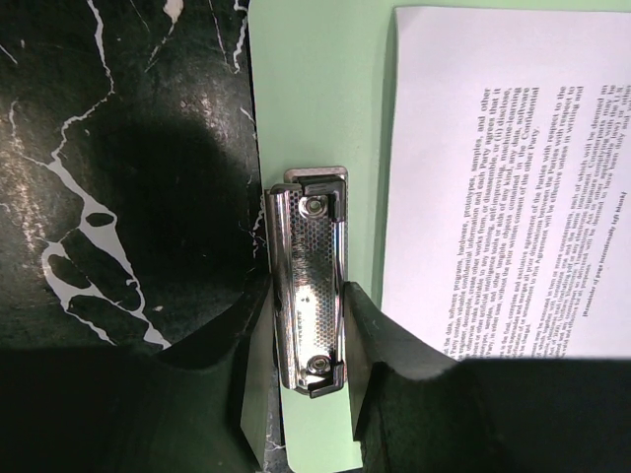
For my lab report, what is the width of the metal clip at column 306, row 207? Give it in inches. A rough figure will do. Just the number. 1
